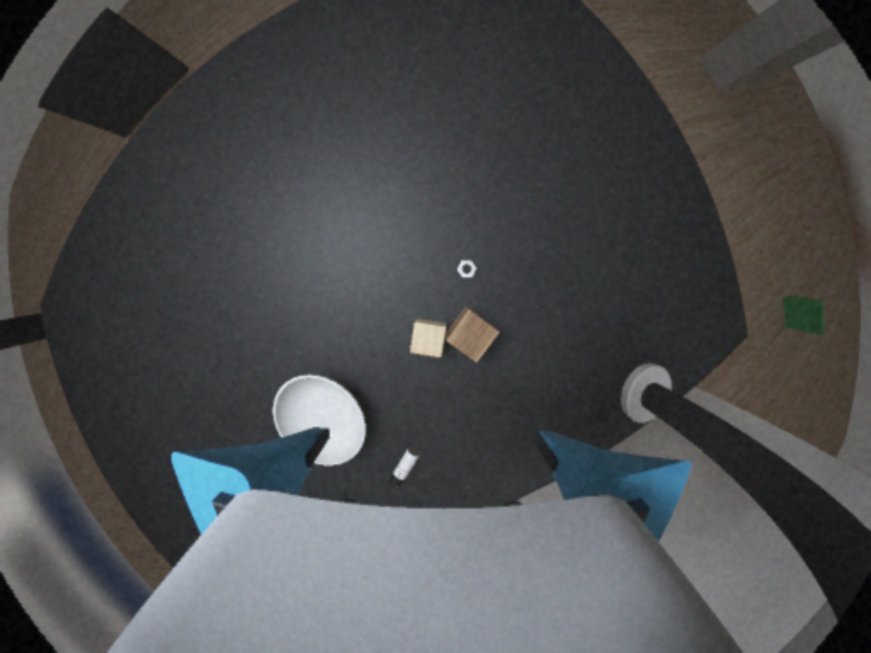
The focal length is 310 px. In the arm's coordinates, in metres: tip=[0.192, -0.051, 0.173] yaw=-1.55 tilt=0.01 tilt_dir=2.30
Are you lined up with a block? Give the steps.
Block: at (427, 337)
Going straight down, the gripper lands at: (435, 338)
Gap right in the image: about -0.009 m
Gap up in the image: about 0.001 m
Image right, in the arm's axes = (cos(yaw), sin(yaw)) = (cos(-1.55), sin(-1.55)) = (0.021, -1.000)
Image up, in the arm's axes = (-sin(yaw), cos(yaw)) = (1.000, 0.021)
Move = gap right * image right + gap up * image up = -0.009 * (0.021, -1.000) + 0.001 * (1.000, 0.021) = (0.001, 0.009) m
Goal = tip + move = (0.192, -0.051) + (0.001, 0.009) = (0.193, -0.042) m
Distance to move = sqrt(0.001^2 + 0.009^2) = 0.009 m
Lined up (within 0.02 m)? 0.009 < 0.02, so yes
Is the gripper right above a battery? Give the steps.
Battery: at (404, 468)
Going straight down, the gripper lands at: (435, 338)
Gap right in the image: about -0.040 m
Gap up in the image: about -0.185 m
Image right, in the arm's axes = (cos(yaw), sin(yaw)) = (cos(-1.55), sin(-1.55)) = (0.021, -1.000)
Image up, in the arm's axes = (-sin(yaw), cos(yaw)) = (1.000, 0.021)
Move = gap right * image right + gap up * image up = -0.040 * (0.021, -1.000) + (-0.185) * (1.000, 0.021) = (-0.186, 0.036) m
Goal = tip + move = (0.192, -0.051) + (-0.186, 0.036) = (0.006, -0.015) m
Distance to move = sqrt((-0.186)^2 + 0.036^2) = 0.189 m
Lined up (within 0.02 m)? 0.189 >= 0.02, so no
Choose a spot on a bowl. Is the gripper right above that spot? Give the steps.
Bowl: at (322, 410)
Going straight down, the gripper lands at: (435, 338)
Gap right in the image: about -0.154 m
Gap up in the image: about -0.111 m
Image right, in the arm's axes = (cos(yaw), sin(yaw)) = (cos(-1.55), sin(-1.55)) = (0.021, -1.000)
Image up, in the arm's axes = (-sin(yaw), cos(yaw)) = (1.000, 0.021)
Move = gap right * image right + gap up * image up = -0.154 * (0.021, -1.000) + (-0.111) * (1.000, 0.021) = (-0.114, 0.152) m
Goal = tip + move = (0.192, -0.051) + (-0.114, 0.152) = (0.078, 0.101) m
Distance to move = sqrt((-0.114)^2 + 0.152^2) = 0.190 m
Lined up (within 0.02 m)? 0.190 >= 0.02, so no
